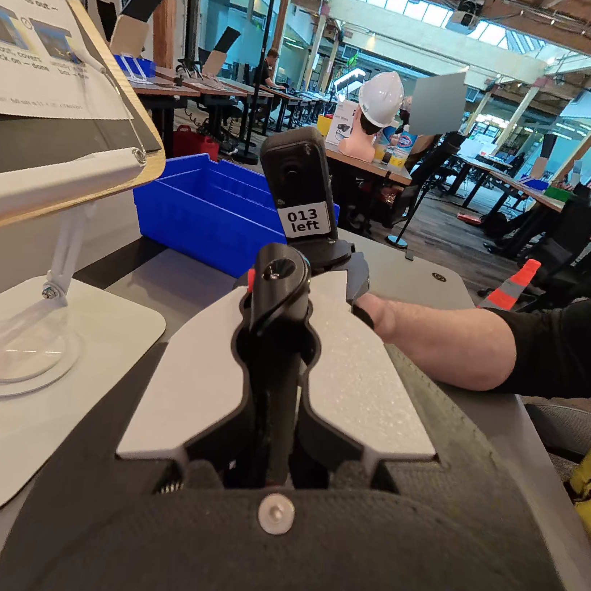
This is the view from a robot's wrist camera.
Between the surface at (103, 488) and the surface at (508, 227), the one closer to the camera is the surface at (103, 488).
In camera coordinates, the surface at (288, 388) has a depth of 110 mm.
The photo places the surface at (460, 392) at a depth of 395 mm.
In camera coordinates, the surface at (163, 227) has a depth of 438 mm.
The depth of the surface at (460, 495) is 55 mm.
The surface at (399, 337) has a depth from the camera of 330 mm.
